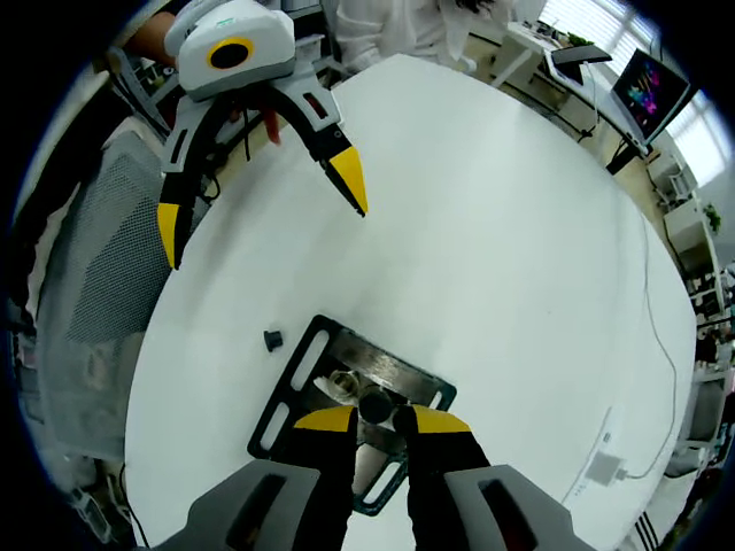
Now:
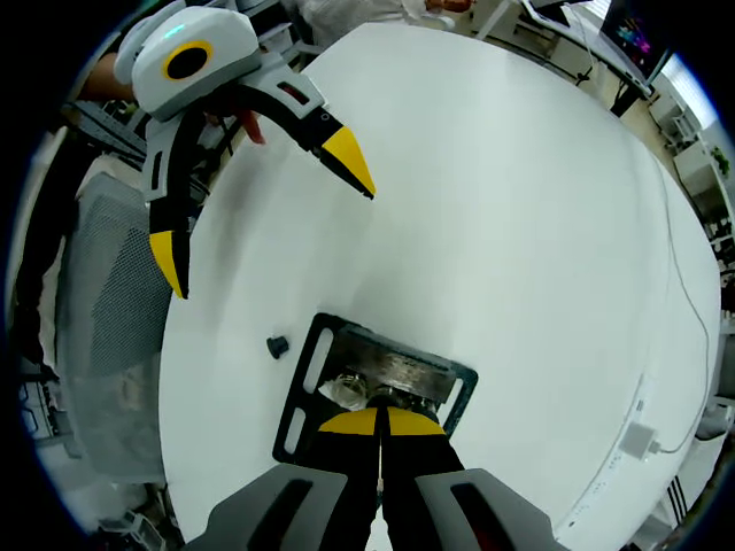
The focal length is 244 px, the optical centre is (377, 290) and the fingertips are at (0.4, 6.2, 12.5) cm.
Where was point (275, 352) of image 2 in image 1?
[269, 345]
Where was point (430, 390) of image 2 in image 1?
[416, 394]
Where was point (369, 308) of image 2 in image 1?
[361, 316]
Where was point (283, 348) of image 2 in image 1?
[277, 342]
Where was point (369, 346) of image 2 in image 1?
[366, 347]
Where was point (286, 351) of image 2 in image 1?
[280, 346]
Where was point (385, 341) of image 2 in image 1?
[377, 346]
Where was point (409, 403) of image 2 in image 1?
[395, 403]
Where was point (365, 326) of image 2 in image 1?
[358, 332]
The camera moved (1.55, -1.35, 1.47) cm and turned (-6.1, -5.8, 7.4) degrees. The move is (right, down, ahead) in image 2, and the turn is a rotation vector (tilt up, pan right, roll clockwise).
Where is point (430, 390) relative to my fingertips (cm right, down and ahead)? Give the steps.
In image 1: (416, 394)
Lens distortion: small
With the camera's turn undone = (416, 394) rotated by (6.1, 5.8, -7.4) degrees = (451, 359)
Shift in y = 359 - 390 = -31 px
Pixels from centre = 359 - 290 = 69 px
Depth = (focal length * move down - pixels from centre * move ahead) / shift = (244 * (-1.35) - 69 * 1.47) / (-31) = (-329.4 - 101.43) / (-31) = -430.83 / (-31) = 13.9 cm
Right of the camera ~ 3.2 cm
Down from the camera ~ 6.1 cm
From the fingertips = (right, down, depth) - fingertips = (3.2, 6.1, 13.9) - (0.4, 6.2, 12.5) = (2.8, -0.1, 1.4) cm
Would closing now pinch that exact spot? maybe
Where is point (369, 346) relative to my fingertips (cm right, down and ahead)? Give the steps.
In image 1: (366, 347)
Lens distortion: small
With the camera's turn undone = (366, 347) rotated by (6.1, 5.8, -7.4) degrees = (396, 320)
Shift in x = 396 - 369 = 27 px
Pixels from centre = 396 - 377 = 19 px
Depth = (focal length * move right - pixels from centre * move ahead) / shift = (244 * 1.55 - 19 * 1.47) / 27 = (378.2 - 27.93) / 27 = 350.27 / 27 = 13.0 cm
Right of the camera = (x - centre x) * depth / focal length = (369 - 377) * 13.0 / 244 = -0.4 cm
Down from the camera = (y - centre y) * depth / focal length = (346 - 290) * 13.0 / 244 = 3.0 cm
From the fingertips = (right, down, depth) - fingertips = (-0.4, 3.0, 13.0) - (0.4, 6.2, 12.5) = (-0.8, -3.2, 0.5) cm
Would closing now pinch that exact spot? no
